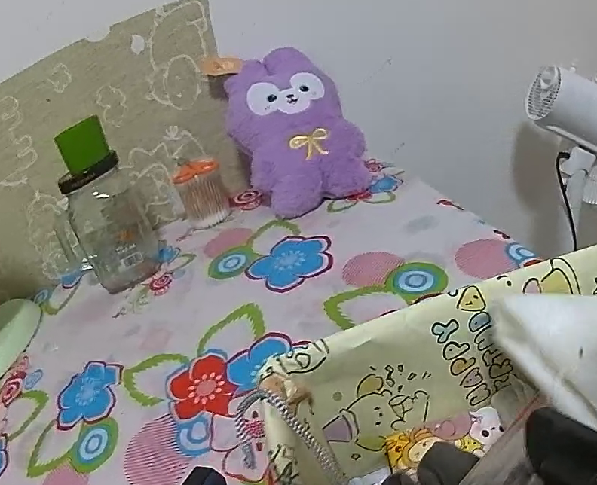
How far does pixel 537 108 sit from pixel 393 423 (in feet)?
1.893

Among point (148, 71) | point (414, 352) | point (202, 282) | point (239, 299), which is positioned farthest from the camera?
point (148, 71)

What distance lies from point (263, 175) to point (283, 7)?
0.240 meters

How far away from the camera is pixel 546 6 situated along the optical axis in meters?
0.642

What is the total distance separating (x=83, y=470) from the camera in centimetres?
28.1

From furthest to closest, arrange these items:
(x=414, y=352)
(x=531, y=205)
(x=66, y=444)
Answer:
(x=531, y=205) → (x=66, y=444) → (x=414, y=352)

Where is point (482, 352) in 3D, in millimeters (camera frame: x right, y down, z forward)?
(78, 46, 182)

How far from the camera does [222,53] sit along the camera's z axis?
564 mm

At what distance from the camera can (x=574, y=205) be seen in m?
0.628

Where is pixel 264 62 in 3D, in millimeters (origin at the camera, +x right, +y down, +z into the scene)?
(-52, -232, 565)

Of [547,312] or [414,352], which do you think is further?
[414,352]

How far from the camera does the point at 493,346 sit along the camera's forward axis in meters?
0.184

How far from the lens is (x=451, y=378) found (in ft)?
0.601

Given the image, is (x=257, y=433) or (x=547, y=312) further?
(x=257, y=433)

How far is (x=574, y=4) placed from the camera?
2.138ft

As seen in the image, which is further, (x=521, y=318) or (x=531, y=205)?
(x=531, y=205)

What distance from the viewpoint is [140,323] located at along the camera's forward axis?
0.422 m

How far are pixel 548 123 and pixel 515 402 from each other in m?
0.530

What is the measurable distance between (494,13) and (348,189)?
0.412m

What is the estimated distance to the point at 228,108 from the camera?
1.786 feet

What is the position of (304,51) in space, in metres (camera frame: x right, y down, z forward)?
(-0.004, -0.259, 0.592)

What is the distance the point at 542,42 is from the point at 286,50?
44.4 centimetres

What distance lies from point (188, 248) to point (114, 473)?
0.966 ft
